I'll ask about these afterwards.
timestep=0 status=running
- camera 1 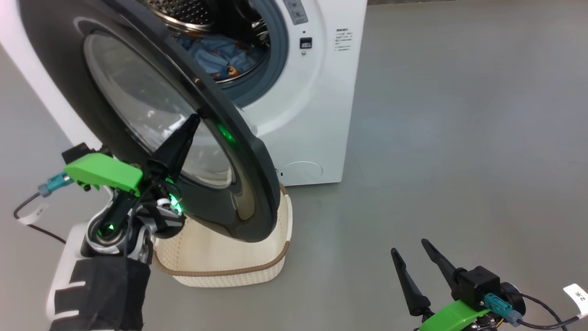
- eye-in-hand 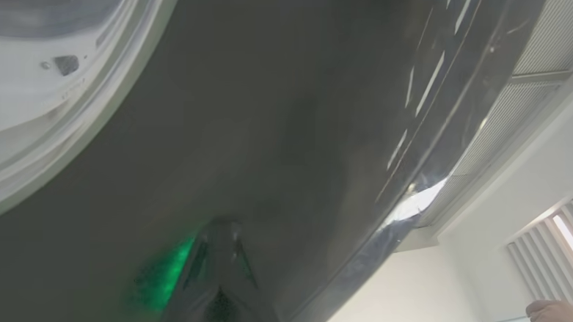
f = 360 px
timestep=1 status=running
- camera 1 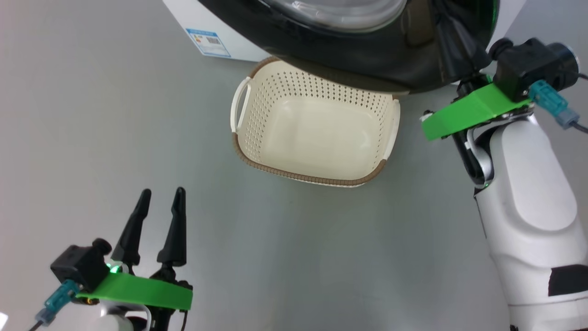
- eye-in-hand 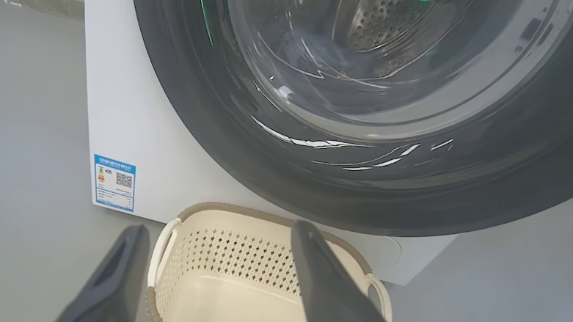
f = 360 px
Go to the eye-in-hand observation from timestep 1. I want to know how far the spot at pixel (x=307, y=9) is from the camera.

1.4ft

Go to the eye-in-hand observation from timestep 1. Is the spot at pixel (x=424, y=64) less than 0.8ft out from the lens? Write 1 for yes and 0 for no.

0

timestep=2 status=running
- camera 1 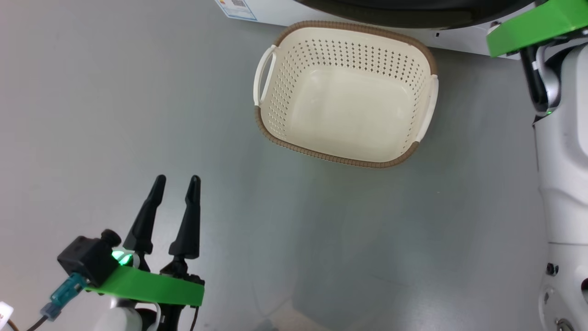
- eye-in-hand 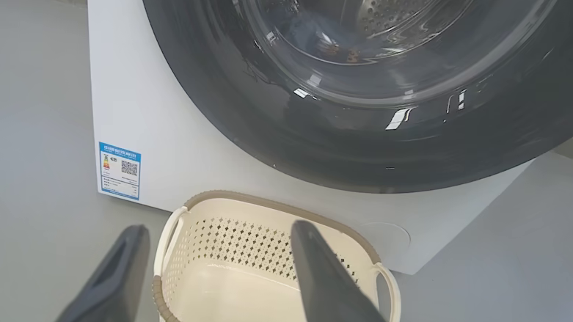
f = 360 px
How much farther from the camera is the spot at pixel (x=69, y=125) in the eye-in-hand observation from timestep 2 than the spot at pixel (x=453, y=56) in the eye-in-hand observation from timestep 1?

0.7ft

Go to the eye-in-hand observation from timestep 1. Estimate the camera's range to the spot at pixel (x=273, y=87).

1.4ft

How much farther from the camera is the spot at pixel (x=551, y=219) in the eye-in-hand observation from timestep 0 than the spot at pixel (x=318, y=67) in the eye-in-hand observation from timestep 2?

4.6ft

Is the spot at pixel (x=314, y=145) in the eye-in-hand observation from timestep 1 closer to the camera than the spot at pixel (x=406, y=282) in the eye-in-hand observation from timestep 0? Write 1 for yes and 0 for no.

1

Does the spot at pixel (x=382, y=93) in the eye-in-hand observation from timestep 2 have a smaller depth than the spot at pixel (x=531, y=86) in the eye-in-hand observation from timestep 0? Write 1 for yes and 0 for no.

1

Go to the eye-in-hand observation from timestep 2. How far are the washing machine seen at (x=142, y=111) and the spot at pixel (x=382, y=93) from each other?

1.0ft

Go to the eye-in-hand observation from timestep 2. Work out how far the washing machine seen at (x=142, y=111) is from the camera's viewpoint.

1.5ft

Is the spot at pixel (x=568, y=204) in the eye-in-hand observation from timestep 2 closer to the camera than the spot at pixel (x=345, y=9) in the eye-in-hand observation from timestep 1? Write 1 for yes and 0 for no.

0

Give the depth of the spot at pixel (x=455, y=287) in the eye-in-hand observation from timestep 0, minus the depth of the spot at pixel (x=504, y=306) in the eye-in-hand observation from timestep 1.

4.7ft

